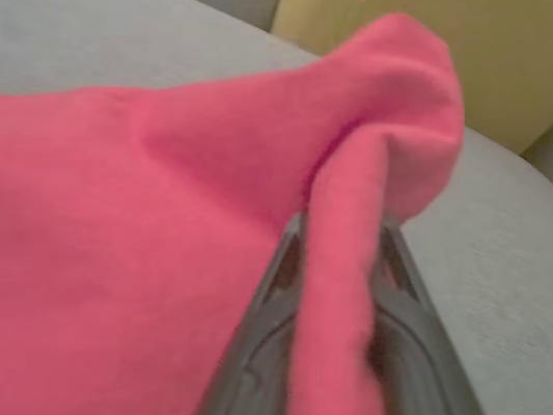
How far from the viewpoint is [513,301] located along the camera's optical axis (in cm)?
30.2

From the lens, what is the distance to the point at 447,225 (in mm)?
320

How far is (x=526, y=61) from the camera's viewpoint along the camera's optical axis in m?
0.454

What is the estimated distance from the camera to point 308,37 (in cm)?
47.4

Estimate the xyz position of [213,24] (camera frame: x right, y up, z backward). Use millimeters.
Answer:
(-44, 128, -358)

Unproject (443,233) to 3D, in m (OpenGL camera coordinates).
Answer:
(0.104, -0.017, -0.310)

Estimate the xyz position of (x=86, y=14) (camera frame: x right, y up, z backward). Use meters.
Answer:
(-0.110, 0.113, -0.305)

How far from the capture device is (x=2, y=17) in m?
0.271

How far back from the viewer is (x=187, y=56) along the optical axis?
0.318 metres

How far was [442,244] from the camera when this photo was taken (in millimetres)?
302

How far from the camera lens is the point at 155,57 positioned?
0.303 meters

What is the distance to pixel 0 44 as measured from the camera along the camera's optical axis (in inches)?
10.07
